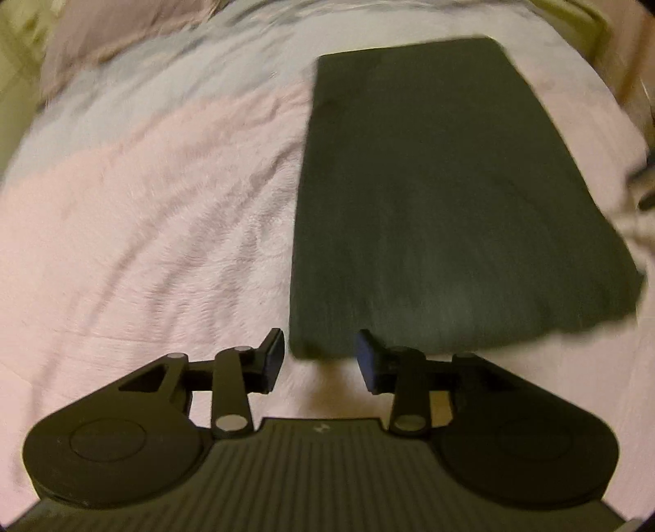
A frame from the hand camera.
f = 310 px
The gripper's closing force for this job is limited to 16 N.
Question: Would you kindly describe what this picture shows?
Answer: A black two-fingered gripper is open over a bed with a pale pink and grey cover, on which a dark, folded piece of fabric is lying, with a pillow in the upper left.

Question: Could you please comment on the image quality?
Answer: Slightly soft, with some blur.

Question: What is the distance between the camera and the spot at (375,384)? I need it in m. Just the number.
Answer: 0.101

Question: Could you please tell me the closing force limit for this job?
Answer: 16 N

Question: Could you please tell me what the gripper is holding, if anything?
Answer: Nothing; its jaws are open and empty.

